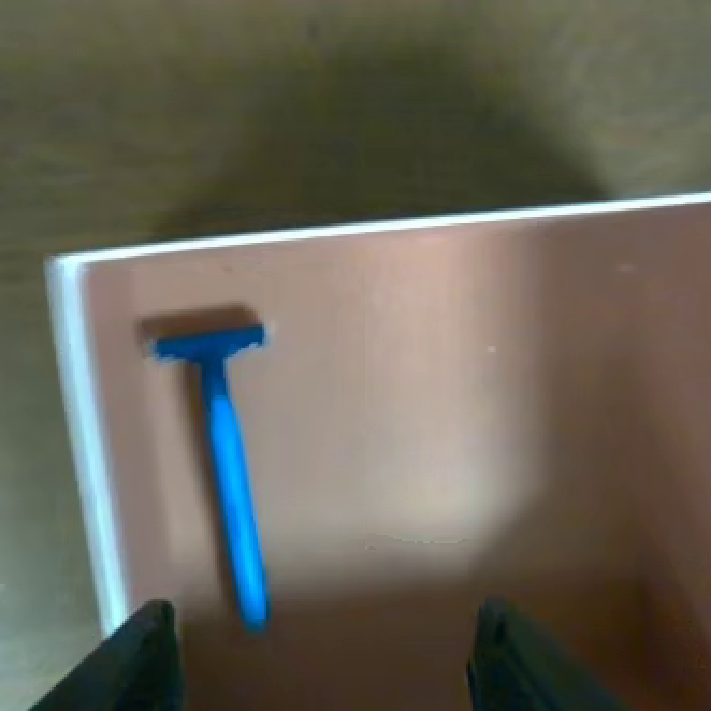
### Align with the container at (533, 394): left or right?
right

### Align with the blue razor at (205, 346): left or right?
left

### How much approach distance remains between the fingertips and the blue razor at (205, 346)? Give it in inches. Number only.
6.6

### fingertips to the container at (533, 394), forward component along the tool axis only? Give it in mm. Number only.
176

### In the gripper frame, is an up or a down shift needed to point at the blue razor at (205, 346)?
down

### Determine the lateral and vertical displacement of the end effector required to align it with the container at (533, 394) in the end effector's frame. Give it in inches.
right 3.1 / down 2.0

